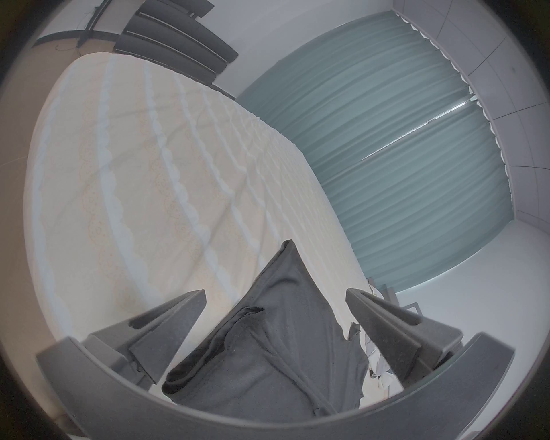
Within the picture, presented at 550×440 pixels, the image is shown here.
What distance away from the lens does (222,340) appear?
0.115 metres

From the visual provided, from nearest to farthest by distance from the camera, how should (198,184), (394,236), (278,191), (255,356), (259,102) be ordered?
1. (255,356)
2. (198,184)
3. (278,191)
4. (394,236)
5. (259,102)

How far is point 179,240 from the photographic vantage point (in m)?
0.134

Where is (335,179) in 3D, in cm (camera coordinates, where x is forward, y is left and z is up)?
(147.7, -65.3, 43.7)

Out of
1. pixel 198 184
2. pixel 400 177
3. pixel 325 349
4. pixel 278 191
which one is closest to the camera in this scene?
pixel 198 184

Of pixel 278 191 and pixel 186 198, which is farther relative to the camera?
pixel 278 191

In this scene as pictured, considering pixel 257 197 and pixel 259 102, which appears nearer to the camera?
pixel 257 197

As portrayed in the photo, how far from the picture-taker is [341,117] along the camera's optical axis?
4.216 feet

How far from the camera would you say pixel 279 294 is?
0.694 feet

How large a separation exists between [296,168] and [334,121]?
1105 mm

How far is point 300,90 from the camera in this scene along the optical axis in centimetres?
135.8

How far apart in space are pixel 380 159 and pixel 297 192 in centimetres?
132.1

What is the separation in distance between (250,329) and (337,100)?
1.920 meters

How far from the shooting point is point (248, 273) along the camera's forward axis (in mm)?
192

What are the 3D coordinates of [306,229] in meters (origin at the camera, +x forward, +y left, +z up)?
(0.442, -0.098, -0.027)

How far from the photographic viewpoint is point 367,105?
113.1 cm

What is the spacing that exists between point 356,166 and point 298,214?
51.92 inches

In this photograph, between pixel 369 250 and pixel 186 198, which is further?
pixel 369 250

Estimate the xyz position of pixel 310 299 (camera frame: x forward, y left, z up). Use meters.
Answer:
(0.274, -0.073, -0.158)

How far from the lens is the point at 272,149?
0.538 m

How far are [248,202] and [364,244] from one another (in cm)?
167.0

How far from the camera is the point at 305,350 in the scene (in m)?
0.195

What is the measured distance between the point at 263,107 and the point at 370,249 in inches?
84.29
